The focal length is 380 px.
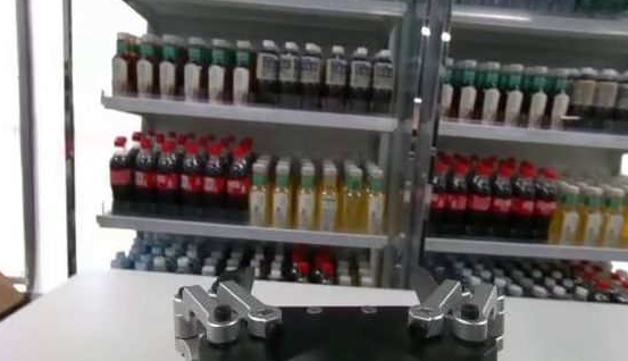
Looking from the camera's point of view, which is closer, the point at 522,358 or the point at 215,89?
the point at 522,358

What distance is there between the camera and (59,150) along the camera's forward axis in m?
1.776

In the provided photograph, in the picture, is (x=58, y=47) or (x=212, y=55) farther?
(x=58, y=47)

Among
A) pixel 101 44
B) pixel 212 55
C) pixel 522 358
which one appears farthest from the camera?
pixel 101 44

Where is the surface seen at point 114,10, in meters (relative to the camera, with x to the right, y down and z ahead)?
(-0.882, -0.748, 1.636)

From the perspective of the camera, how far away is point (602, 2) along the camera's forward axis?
1195mm

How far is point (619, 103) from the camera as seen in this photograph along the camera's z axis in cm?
117.9

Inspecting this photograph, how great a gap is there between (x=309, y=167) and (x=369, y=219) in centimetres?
24.8

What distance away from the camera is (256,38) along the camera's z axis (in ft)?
4.643

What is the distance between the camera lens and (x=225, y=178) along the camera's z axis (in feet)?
3.788

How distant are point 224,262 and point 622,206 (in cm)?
131.2

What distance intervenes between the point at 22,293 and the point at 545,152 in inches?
97.61

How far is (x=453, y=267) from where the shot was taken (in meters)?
1.315

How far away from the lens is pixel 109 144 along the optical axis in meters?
1.713

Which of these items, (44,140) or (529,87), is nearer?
(529,87)

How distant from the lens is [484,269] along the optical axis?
4.412ft

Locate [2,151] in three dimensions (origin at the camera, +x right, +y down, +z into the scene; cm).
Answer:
(-149.6, -13.9, 177.3)

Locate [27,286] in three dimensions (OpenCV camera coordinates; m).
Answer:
(-1.431, 0.530, 1.843)

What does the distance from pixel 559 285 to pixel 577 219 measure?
0.854ft

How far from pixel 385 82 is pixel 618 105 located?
74.5cm

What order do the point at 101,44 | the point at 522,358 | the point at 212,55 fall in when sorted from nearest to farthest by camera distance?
the point at 522,358 → the point at 212,55 → the point at 101,44

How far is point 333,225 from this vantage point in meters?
1.168

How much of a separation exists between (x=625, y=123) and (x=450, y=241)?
0.681 m
